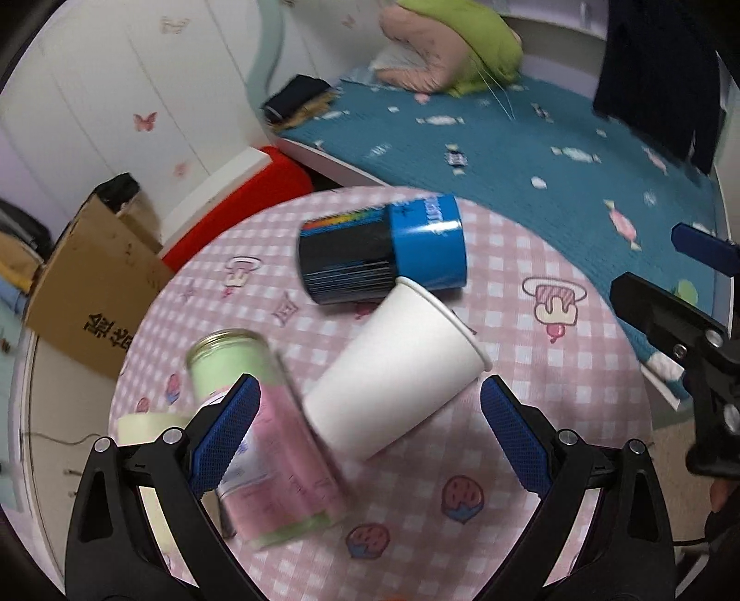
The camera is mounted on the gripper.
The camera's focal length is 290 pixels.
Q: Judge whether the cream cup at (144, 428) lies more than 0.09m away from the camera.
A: Yes
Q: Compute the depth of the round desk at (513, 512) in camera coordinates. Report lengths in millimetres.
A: 120mm
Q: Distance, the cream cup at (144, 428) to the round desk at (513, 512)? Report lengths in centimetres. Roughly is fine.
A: 25cm
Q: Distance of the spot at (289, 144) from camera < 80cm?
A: No
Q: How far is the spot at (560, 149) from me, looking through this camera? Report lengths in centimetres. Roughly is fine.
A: 67cm
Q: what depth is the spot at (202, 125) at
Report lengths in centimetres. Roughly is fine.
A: 106cm
